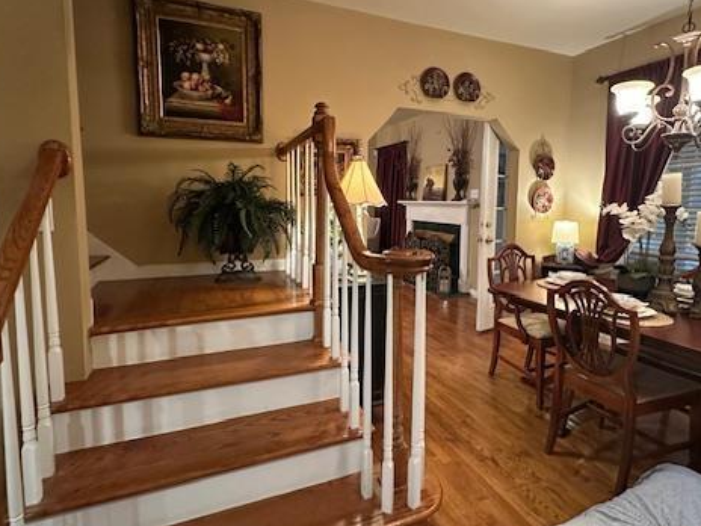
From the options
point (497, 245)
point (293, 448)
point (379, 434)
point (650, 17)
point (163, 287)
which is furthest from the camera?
point (497, 245)

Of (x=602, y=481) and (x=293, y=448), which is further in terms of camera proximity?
(x=602, y=481)

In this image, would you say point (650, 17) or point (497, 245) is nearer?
point (650, 17)

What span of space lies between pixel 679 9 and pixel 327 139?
325cm

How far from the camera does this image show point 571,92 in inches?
155

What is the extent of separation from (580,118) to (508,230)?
1.34 meters

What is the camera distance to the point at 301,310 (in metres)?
2.05

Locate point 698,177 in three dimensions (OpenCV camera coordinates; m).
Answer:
(2.79, -0.69, 3.03)

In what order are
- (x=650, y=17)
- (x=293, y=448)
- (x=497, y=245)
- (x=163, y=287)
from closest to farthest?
(x=293, y=448), (x=163, y=287), (x=650, y=17), (x=497, y=245)

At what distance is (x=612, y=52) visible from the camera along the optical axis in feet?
11.4

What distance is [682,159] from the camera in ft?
10.2

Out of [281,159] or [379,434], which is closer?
[379,434]

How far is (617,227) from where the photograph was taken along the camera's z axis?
3.45 meters

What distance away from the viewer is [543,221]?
4029mm

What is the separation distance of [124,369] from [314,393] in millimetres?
837

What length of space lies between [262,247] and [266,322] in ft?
3.37

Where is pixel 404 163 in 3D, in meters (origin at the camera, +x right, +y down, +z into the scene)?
(0.97, -1.78, 6.94)

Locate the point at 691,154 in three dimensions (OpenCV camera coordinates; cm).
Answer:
(277, -88, 306)

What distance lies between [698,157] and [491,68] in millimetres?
1852

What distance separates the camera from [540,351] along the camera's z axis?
257cm

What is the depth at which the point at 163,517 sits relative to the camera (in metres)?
1.47

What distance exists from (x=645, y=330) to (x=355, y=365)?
55.7 inches

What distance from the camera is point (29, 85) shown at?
4.94 ft
